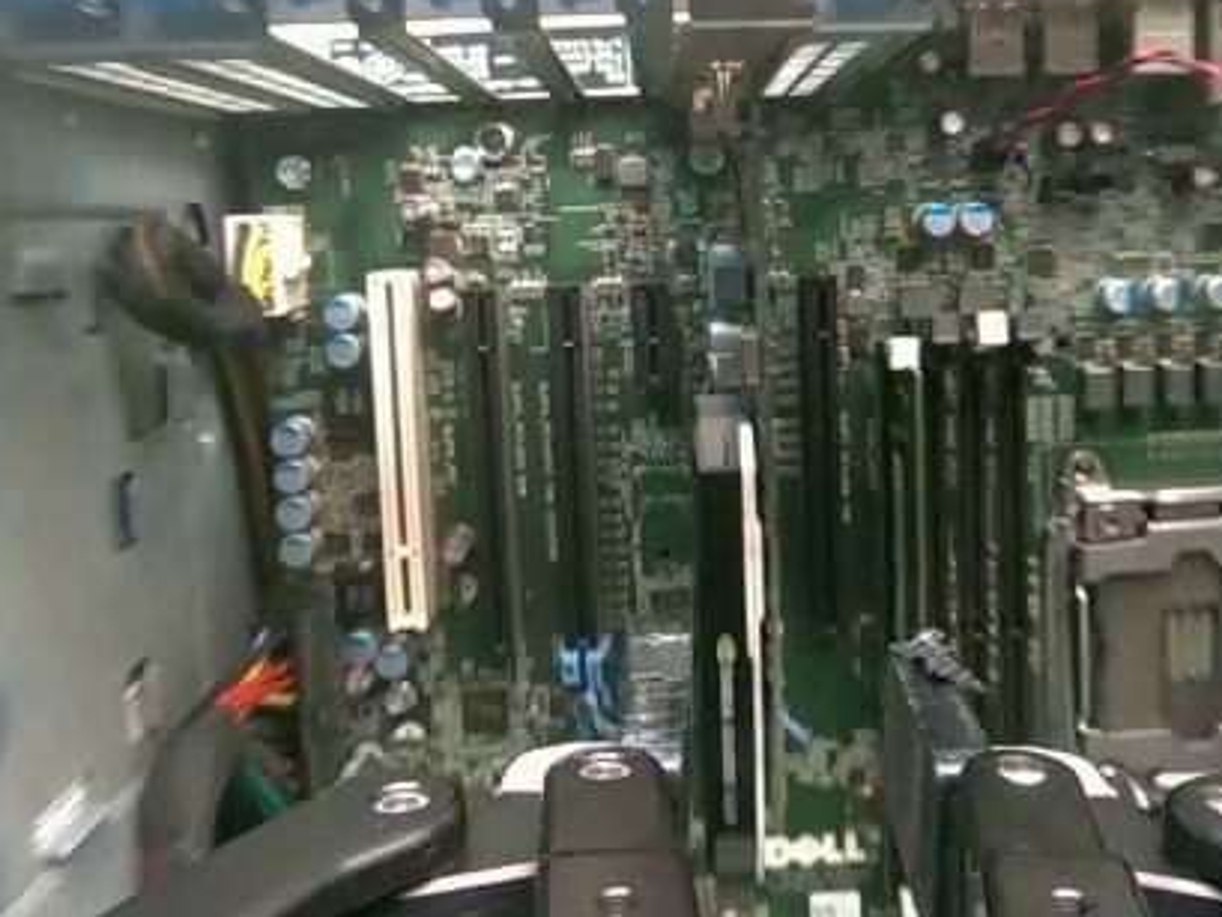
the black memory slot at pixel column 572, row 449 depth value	29.2 cm
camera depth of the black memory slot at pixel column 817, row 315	28.8 cm
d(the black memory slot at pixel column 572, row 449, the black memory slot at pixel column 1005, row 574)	11.4 cm
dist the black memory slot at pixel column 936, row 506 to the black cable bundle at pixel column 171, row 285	18.2 cm
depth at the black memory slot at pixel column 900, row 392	28.2 cm
